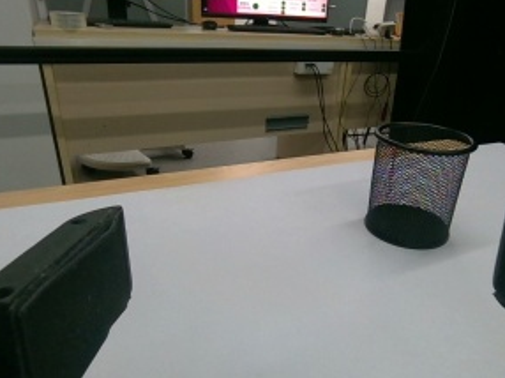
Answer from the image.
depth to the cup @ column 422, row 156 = 32.0 centimeters
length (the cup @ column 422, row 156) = 12.6 centimeters
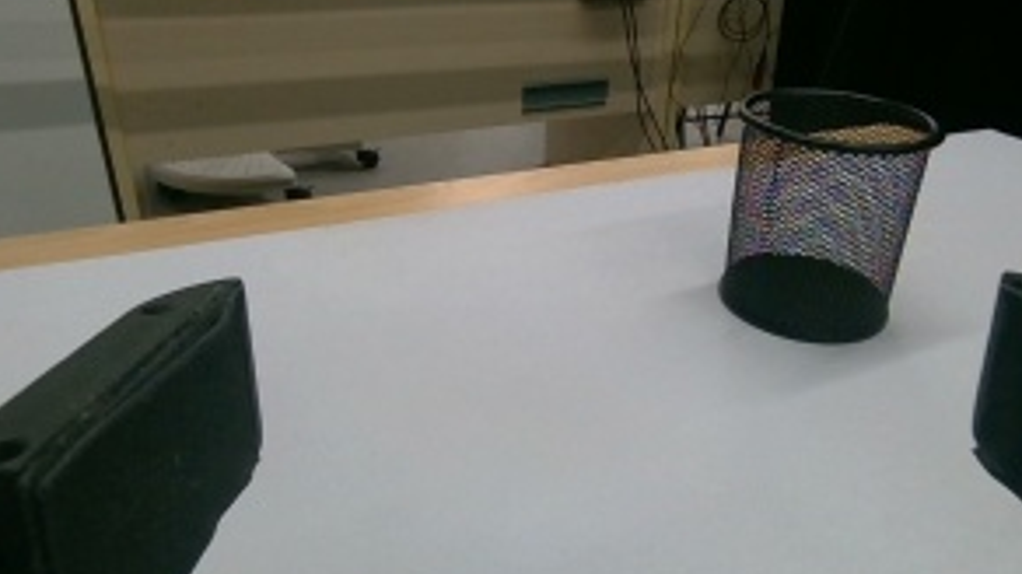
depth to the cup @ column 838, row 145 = 31.1 centimeters
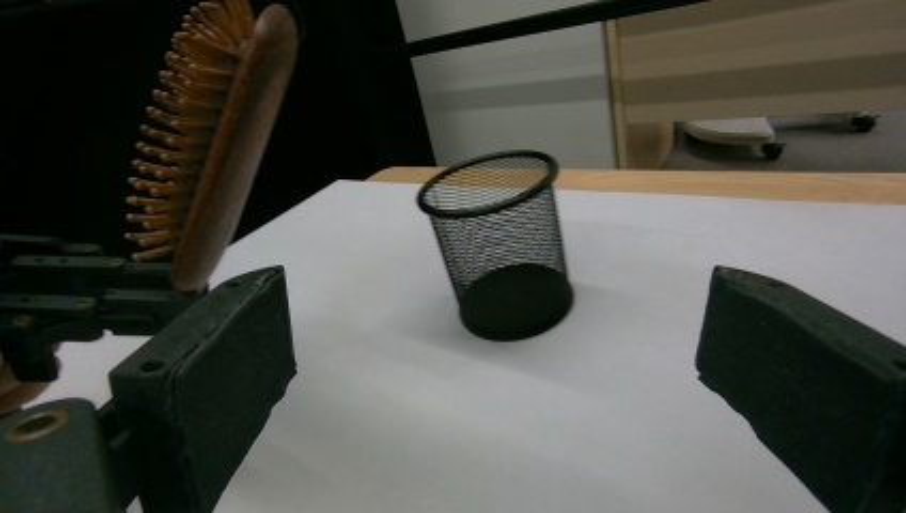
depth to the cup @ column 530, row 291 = 29.0 centimeters
